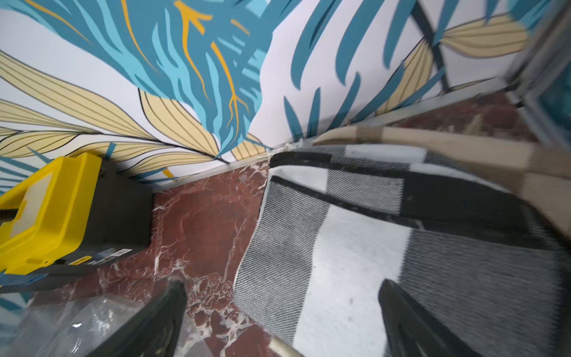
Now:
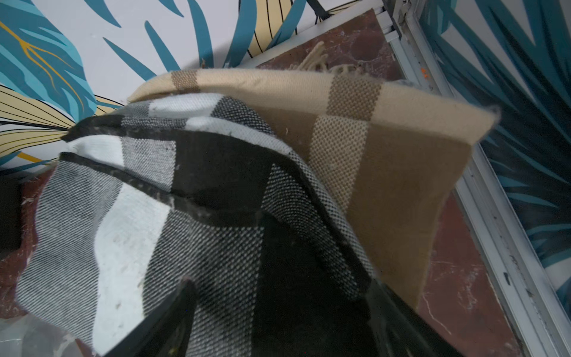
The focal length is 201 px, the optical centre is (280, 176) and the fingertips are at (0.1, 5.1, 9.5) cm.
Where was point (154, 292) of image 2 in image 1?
[413, 292]
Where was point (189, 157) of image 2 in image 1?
[424, 192]
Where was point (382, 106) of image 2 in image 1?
out of view
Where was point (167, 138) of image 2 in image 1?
[392, 176]
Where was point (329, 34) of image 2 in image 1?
[457, 105]
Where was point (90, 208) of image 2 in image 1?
[290, 220]
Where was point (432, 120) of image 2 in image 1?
out of view
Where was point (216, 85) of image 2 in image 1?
[401, 140]
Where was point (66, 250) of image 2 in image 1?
[271, 252]
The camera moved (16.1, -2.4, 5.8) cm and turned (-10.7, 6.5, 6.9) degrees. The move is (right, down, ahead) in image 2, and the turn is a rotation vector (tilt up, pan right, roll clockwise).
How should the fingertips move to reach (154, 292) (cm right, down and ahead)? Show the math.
Match in image 1: (413, 292)
Lens distortion: small
With the camera's turn undone = (413, 292) rotated by (10.7, -6.5, -6.9) degrees = (383, 228)
Shift in x = 383 − 154 = 229 px
Pixels from centre = 383 − 280 = 103 px
Depth = (focal length × move right − pixels from centre × move ahead) ÷ shift = (201 × 16.1 − 103 × 5.8) ÷ 229 = (3236.1 − 597.4) ÷ 229 = 2638.7 ÷ 229 = 11.5 cm
Right of the camera ≈ -7.3 cm
Down from the camera ≈ 6.2 cm
Offset = (right, down, depth) − fingertips = (-7.3, 6.2, 11.5) − (0.1, 5.1, 9.5) = (-7.4, 1.1, 2.0) cm
If I closed now, would that point be between the fingertips? no
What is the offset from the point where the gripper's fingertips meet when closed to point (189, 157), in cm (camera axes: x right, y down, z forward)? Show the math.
Match in image 1: (424, 192)
Lens distortion: small
With the camera's turn undone = (424, 192) rotated by (10.7, -6.5, -6.9) degrees = (392, 139)
Shift in x = 392 − 189 = 203 px
Pixels from centre = 392 − 280 = 112 px
Depth = (focal length × move right − pixels from centre × move ahead) ÷ shift = (201 × 16.1 − 112 × 5.8) ÷ 203 = (3236.1 − 649.6) ÷ 203 = 2586.5 ÷ 203 = 12.7 cm
Right of the camera = (x − centre x) × depth ÷ focal length = (189 − 280) × 12.7 ÷ 201 = -5.7 cm
Down from the camera = (y − centre y) × depth ÷ focal length = (157 − 176) × 12.7 ÷ 201 = -1.2 cm
Offset = (right, down, depth) − fingertips = (-5.7, -1.2, 12.7) − (0.1, 5.1, 9.5) = (-5.8, -6.3, 3.2) cm
If I closed now, would that point be between the fingertips? no
